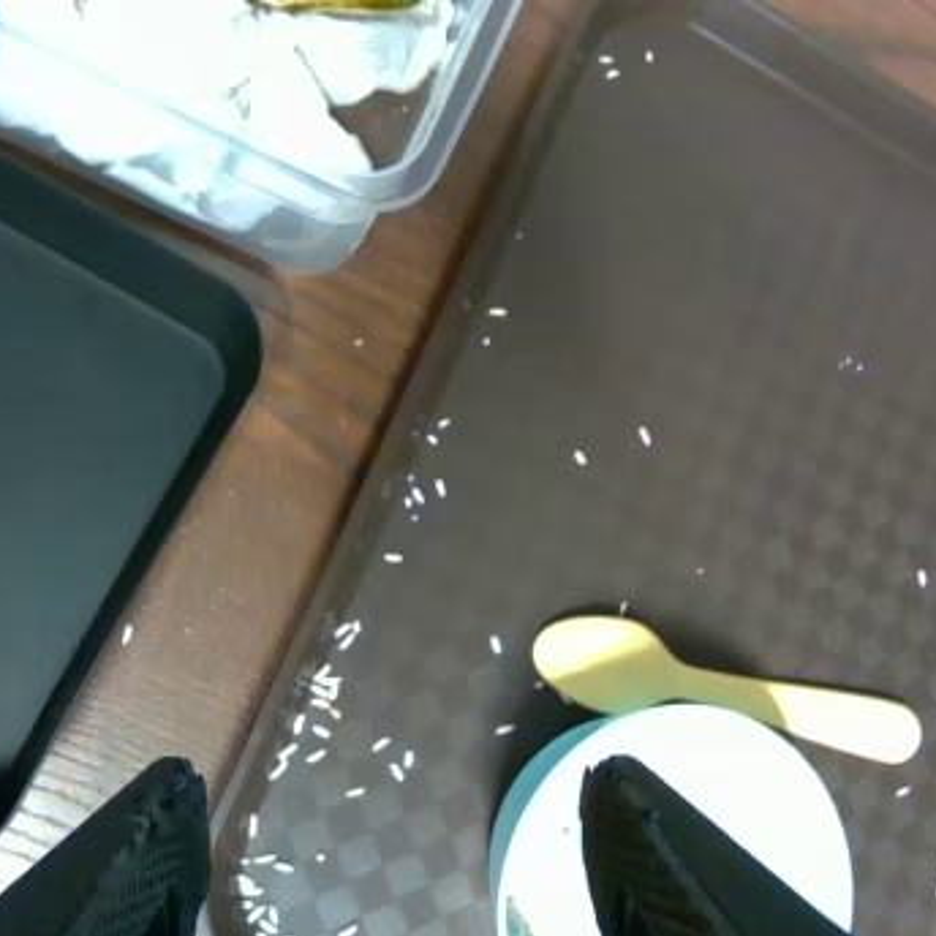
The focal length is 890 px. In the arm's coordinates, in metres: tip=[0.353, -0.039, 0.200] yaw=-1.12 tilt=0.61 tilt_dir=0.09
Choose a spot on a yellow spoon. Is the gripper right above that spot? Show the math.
Yellow spoon: pixel (602, 657)
Going straight down, the gripper lands at: (237, 655)
Gap right in the picture ≈ 0.129 m
Gap up in the picture ≈ -0.001 m
Picture right, in the arm's axes = (cos(yaw), sin(yaw)) = (cos(-1.12), sin(-1.12)) = (0.436, -0.900)
Picture up, in the arm's axes = (-sin(yaw), cos(yaw)) = (0.900, 0.436)
Move = gap right · picture right + gap up · picture up = 0.129 · (0.436, -0.900) + (-0.001) · (0.900, 0.436) = (0.055, -0.117) m
Target = tip + move = (0.353, -0.039) + (0.055, -0.117) = (0.408, -0.156) m
Length of the move = √(0.055² + (-0.117)²) = 0.129 m
Lined up (within 0.02 m)? 0.129 ≥ 0.02, so no
